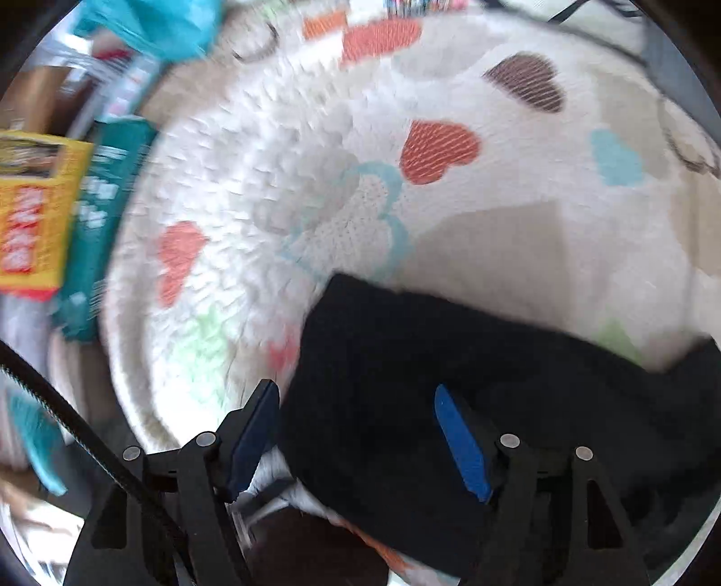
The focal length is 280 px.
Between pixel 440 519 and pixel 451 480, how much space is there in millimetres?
28

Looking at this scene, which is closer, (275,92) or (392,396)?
(392,396)

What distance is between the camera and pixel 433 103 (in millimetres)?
167

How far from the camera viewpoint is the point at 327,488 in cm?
15.2

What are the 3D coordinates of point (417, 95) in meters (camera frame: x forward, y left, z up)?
(0.172, -0.050, 0.175)

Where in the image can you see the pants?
[451,383]

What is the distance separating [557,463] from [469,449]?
0.032 meters

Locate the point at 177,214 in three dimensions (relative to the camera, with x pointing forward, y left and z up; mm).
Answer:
(242, 195, 104)

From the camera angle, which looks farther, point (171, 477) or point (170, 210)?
point (170, 210)

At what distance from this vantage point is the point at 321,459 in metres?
0.156

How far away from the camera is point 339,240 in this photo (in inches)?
7.24

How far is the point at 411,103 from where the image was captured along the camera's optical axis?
17.3 cm

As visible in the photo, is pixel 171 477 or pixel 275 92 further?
pixel 275 92

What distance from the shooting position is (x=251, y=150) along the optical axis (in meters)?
0.220

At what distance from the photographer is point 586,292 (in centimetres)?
12.2

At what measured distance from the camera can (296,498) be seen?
0.180m

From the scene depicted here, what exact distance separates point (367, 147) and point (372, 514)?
25.4cm

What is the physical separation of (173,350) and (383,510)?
0.775ft
